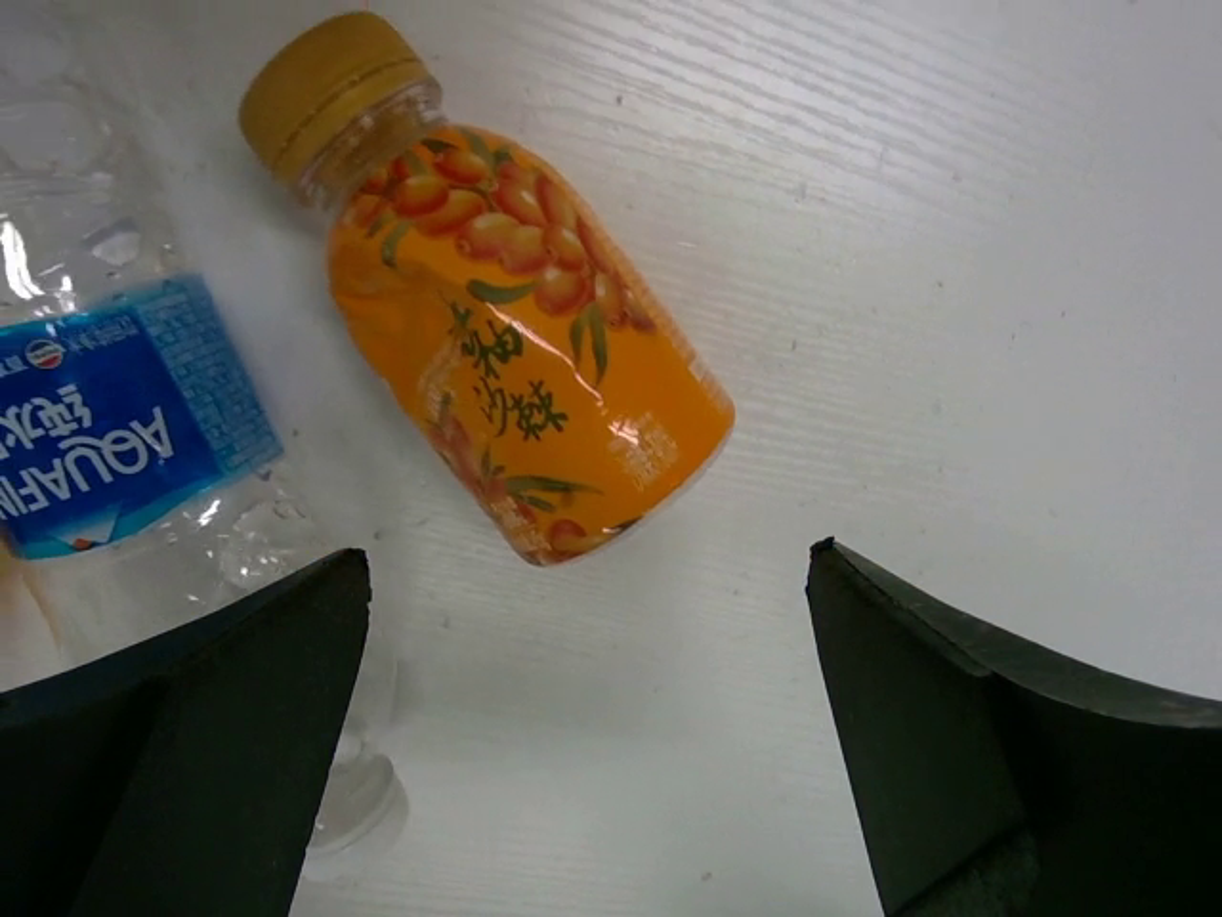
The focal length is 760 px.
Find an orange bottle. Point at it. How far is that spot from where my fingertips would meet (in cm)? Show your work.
Where the fingertips would meet: at (588, 561), depth ≈ 14.9 cm
Orange bottle: at (516, 363), depth ≈ 14.5 cm
Forward = object depth - fingertip depth = 14.5 - 14.9 = -0.4 cm
Right of the fingertips ≈ -1.4 cm
Down from the fingertips ≈ -3.8 cm
Distance = √(forward² + right² + down²) = √((-0.4)² + (-1.4)² + (-3.8)²) = 4.1 cm
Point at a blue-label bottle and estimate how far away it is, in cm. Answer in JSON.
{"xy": [117, 423], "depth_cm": 14.2}
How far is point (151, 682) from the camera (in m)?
0.083
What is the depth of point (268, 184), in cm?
18.4
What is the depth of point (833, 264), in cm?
21.0
